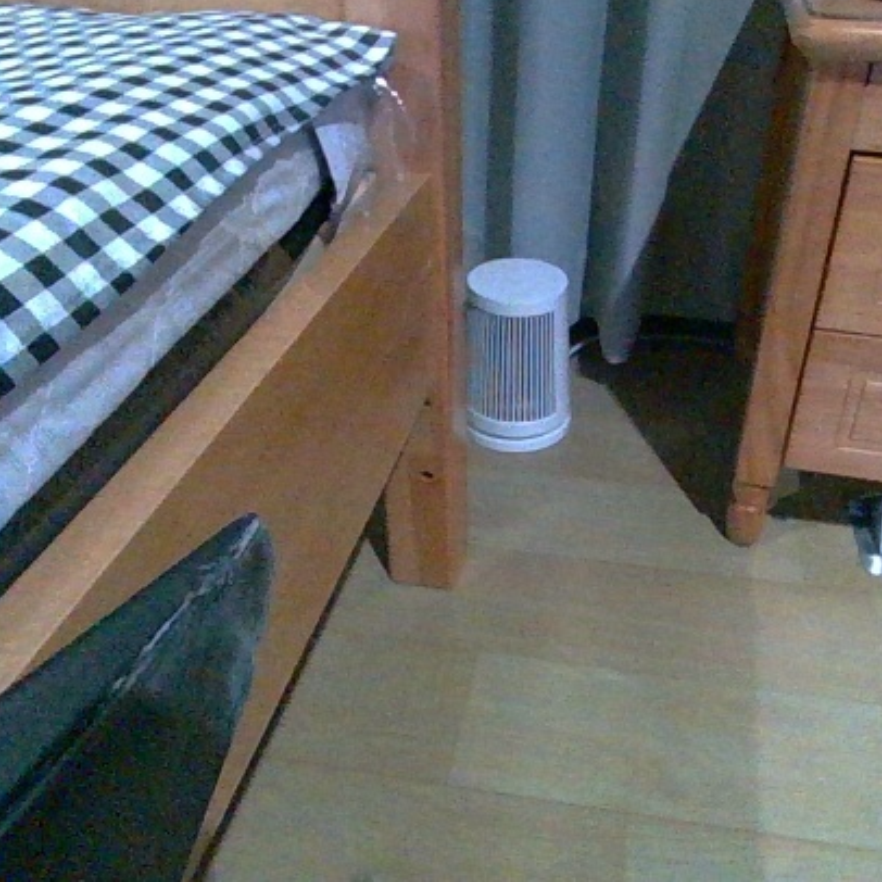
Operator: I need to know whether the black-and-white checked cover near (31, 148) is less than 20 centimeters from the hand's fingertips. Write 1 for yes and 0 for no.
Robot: 0
